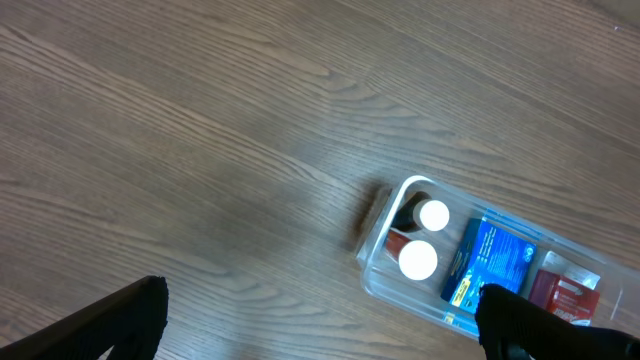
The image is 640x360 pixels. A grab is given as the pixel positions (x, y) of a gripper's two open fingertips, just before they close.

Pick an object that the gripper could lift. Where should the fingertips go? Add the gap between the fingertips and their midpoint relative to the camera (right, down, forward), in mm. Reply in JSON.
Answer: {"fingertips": [[398, 194], [446, 230]], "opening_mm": 65, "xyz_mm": [105, 33, 338]}

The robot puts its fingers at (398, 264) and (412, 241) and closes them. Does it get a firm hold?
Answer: No

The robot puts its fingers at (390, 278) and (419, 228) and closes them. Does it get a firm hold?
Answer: Yes

